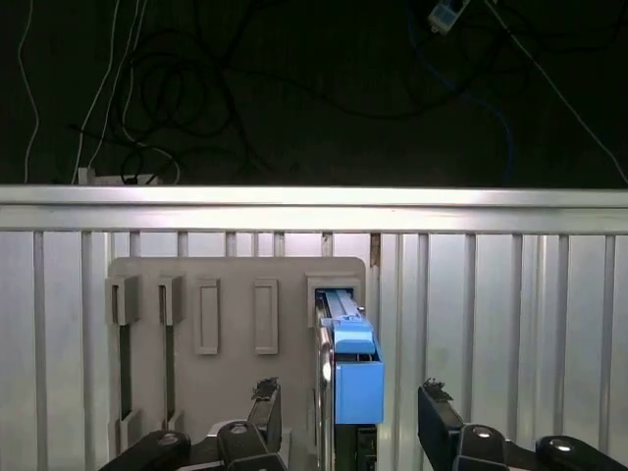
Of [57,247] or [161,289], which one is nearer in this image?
[161,289]

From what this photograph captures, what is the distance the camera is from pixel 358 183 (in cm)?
114.1

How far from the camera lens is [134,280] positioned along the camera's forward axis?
303 millimetres

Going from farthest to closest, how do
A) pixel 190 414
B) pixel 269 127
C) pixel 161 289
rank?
pixel 269 127 → pixel 190 414 → pixel 161 289

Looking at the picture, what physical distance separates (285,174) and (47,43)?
2.640 ft

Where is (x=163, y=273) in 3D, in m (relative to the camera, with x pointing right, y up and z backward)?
(-0.120, -0.026, -0.308)

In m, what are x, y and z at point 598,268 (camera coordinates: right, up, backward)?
(0.239, -0.024, -0.323)

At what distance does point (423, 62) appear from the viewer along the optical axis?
112.8 centimetres

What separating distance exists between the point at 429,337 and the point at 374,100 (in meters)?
0.947

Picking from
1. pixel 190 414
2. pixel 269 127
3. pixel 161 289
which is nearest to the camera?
pixel 161 289

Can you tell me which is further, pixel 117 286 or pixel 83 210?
pixel 83 210

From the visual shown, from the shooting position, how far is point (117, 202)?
0.316 meters

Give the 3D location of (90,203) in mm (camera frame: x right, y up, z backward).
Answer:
(-183, 30, -316)

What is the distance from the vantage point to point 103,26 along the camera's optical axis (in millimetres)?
1126

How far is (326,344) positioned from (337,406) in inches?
1.05

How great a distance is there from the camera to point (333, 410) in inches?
6.60

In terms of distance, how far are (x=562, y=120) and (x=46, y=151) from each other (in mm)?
1542

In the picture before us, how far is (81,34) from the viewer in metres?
1.130

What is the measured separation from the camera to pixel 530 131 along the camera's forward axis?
45.26 inches

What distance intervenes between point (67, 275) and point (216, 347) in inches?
5.47

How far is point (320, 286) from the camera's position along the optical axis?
283 mm

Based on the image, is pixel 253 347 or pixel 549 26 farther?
pixel 549 26

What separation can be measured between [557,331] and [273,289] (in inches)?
9.52
